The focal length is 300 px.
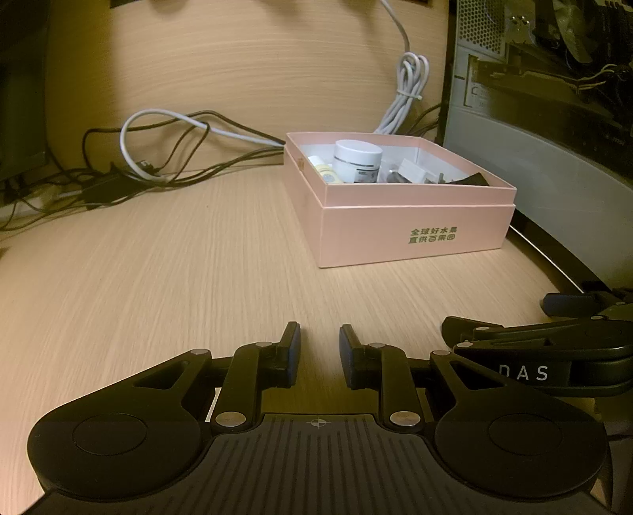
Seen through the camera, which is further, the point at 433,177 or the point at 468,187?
the point at 433,177

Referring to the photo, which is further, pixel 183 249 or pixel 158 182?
pixel 158 182

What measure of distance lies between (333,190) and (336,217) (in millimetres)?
20

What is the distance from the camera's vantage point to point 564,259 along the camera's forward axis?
0.202m

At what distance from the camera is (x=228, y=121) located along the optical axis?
1.267ft

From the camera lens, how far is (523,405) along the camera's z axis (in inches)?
2.19

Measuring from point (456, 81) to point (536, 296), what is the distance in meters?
0.302

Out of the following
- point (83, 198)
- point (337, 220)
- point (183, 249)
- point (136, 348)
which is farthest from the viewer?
point (83, 198)

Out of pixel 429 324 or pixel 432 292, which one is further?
pixel 432 292

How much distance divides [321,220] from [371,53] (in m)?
0.329

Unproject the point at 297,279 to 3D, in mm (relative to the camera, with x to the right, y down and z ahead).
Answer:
(-15, 13, 222)

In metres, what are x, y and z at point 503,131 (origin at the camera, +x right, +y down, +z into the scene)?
(0.207, -0.145, 0.265)

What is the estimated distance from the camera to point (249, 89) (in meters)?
0.369

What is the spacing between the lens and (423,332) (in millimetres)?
179

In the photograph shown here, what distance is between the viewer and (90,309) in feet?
0.591

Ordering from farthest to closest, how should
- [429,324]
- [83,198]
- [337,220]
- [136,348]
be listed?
1. [83,198]
2. [337,220]
3. [429,324]
4. [136,348]

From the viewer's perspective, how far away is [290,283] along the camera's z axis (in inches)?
8.59

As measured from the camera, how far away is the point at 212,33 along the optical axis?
1.009 ft

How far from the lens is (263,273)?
0.226 meters

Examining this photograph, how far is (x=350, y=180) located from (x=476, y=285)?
16.8 centimetres

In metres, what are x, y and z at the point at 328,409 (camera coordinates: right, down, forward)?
(0.005, 0.073, 0.137)

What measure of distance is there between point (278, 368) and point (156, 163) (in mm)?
426

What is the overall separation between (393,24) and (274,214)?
349 mm
